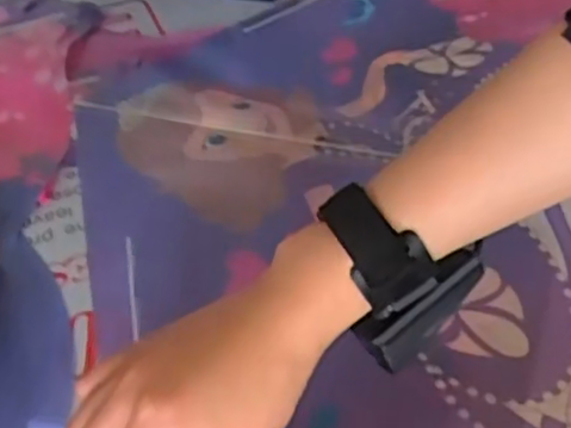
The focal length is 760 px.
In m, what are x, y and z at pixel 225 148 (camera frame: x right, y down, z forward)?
(-0.044, -0.049, 0.556)

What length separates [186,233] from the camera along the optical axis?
0.51 metres

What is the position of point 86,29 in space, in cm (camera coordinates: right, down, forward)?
(-18.8, -17.4, 69.9)

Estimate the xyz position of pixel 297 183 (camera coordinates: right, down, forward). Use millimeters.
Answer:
(8, -22, 527)

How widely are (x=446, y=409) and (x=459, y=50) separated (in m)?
0.34

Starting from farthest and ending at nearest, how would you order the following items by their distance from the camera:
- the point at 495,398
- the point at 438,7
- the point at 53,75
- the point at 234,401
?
the point at 438,7, the point at 53,75, the point at 495,398, the point at 234,401

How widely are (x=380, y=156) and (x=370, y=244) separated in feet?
0.72

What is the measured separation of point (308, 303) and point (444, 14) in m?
0.43

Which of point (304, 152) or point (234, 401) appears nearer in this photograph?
point (234, 401)

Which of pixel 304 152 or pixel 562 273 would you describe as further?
pixel 304 152

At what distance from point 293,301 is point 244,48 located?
14.18 inches

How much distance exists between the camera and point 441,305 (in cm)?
38.0

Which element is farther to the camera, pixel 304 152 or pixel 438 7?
pixel 438 7

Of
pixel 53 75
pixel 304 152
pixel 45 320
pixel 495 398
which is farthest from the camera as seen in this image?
pixel 53 75

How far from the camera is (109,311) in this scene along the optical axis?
1.533ft

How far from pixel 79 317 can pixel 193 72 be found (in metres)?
0.25

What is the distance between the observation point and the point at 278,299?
13.76 inches

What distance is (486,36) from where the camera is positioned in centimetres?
65.4

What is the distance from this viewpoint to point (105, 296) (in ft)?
1.56

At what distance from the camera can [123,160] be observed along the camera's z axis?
563mm

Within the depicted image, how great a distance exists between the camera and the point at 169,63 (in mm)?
644

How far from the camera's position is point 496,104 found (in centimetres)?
33.7

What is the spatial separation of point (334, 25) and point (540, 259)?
0.31 metres
